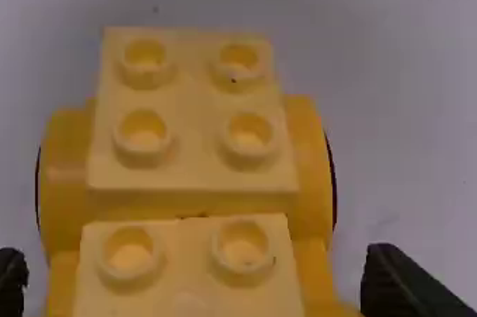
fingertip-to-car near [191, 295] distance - 0.7 inches
